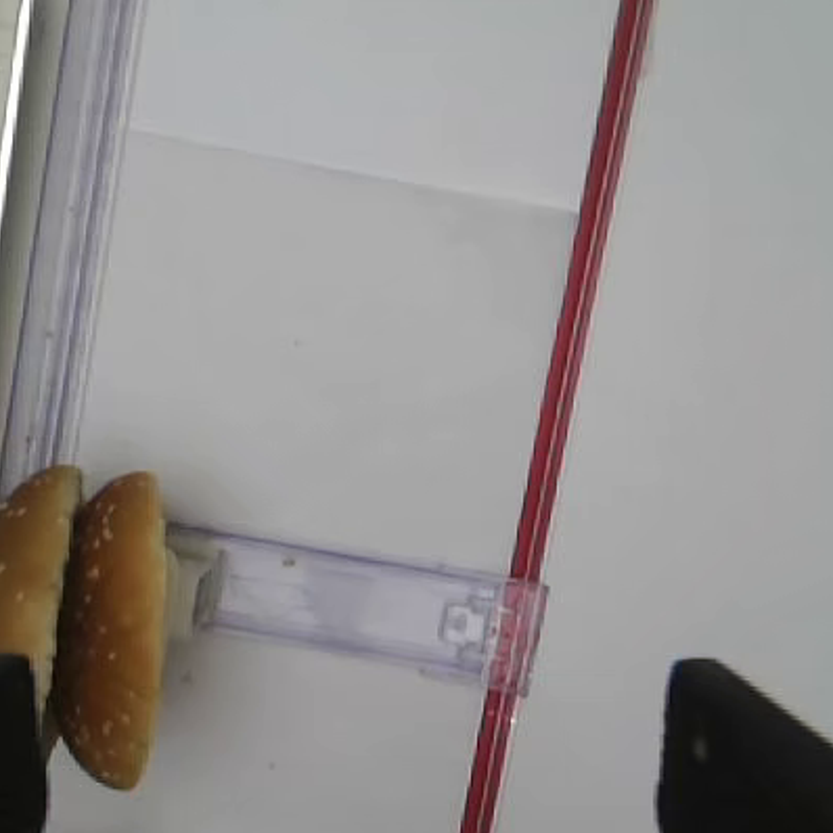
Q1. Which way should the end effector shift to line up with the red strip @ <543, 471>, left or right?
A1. right

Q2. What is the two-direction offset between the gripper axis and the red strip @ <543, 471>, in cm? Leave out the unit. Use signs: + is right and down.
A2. (6.6, 5.9)

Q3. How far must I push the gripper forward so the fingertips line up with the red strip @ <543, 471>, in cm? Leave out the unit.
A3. 22.0

